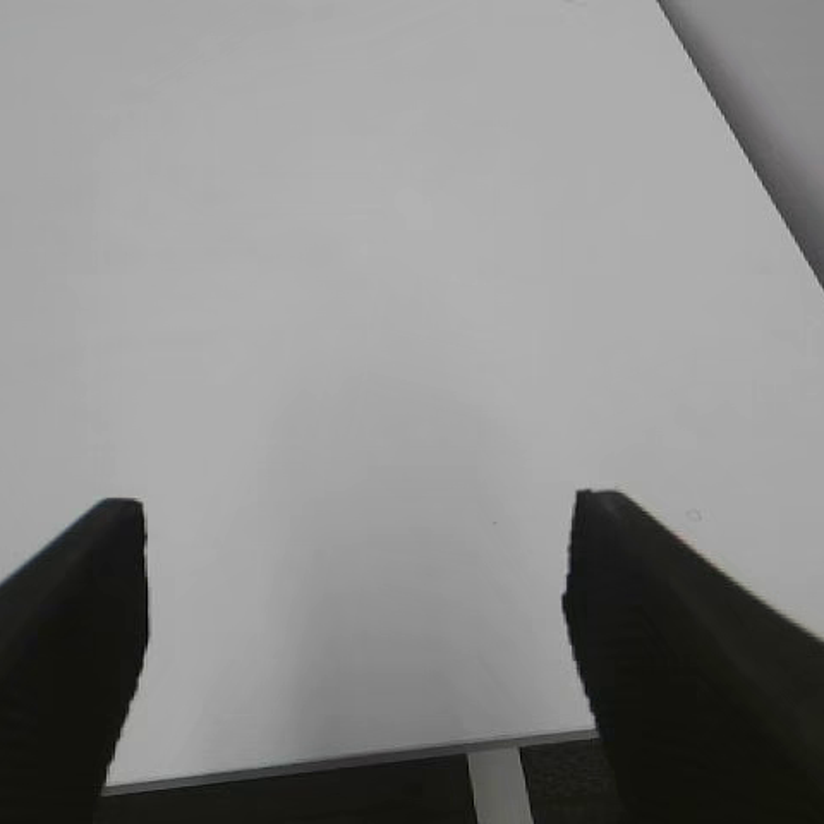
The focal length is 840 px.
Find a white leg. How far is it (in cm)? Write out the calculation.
Pixel: (496, 781)
Edge pixels: (472, 792), (524, 784)
Size in pixels = sqrt((524 - 472)^2 + (792 - 784)^2) = 53 px
Real size ≈ 2.1 cm
Depth = focal length * real size / size in pixels = 840 * 2.1 / 53 = 33.3 cm
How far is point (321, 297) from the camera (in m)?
0.453
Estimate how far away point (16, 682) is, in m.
0.079
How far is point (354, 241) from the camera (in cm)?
47.9
